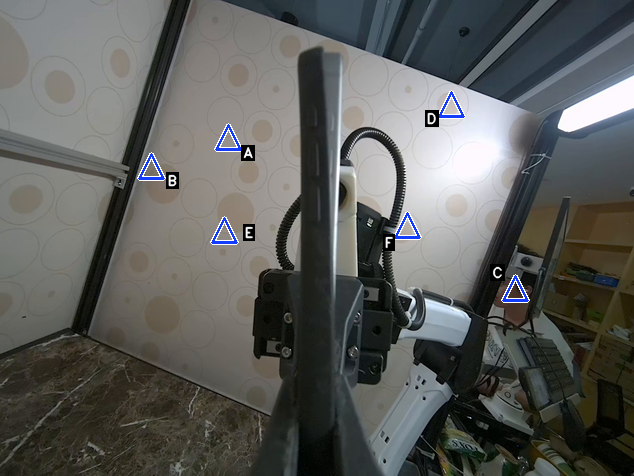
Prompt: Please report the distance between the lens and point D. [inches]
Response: 28.2

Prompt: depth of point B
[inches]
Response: 29.7

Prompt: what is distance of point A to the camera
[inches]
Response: 29.3

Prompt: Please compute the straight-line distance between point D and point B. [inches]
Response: 33.4

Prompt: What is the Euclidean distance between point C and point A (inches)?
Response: 34.0

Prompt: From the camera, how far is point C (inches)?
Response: 27.8

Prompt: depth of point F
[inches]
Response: 28.8

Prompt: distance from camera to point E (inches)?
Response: 29.5

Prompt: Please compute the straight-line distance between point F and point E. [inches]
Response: 20.1

